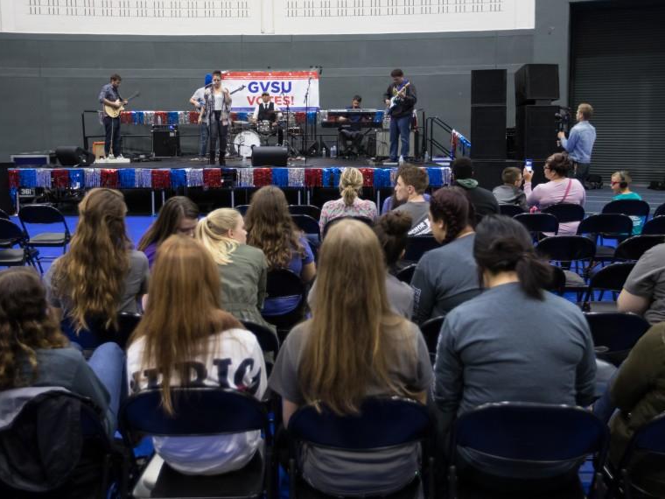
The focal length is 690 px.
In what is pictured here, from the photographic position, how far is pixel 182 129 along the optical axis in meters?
16.8

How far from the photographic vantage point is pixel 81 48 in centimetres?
1658

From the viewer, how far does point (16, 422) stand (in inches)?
80.7

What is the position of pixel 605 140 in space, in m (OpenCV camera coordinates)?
(6.44, -2.57, 16.15)

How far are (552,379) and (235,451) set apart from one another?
1.07 metres

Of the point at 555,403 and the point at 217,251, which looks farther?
the point at 217,251

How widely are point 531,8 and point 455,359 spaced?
1523 centimetres

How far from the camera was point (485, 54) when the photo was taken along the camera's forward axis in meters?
16.2

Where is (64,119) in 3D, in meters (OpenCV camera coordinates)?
(-6.47, -3.14, 16.81)

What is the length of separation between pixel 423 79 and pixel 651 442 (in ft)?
50.1

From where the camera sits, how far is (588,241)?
5.18 m

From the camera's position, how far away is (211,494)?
7.48ft

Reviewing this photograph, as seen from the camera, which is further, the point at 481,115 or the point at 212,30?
the point at 212,30

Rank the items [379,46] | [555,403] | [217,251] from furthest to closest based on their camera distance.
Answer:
[379,46] → [217,251] → [555,403]

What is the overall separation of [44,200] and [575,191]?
9.60 metres

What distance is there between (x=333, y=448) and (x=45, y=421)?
862mm

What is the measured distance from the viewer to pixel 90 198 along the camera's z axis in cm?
338

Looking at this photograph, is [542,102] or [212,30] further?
[212,30]

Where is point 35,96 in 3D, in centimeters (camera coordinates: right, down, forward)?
(-710, -365, 1668)

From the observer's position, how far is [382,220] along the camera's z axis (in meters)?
3.44

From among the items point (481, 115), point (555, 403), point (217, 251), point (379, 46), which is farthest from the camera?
point (379, 46)

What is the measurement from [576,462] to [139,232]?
28.7ft

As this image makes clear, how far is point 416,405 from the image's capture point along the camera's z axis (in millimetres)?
2020
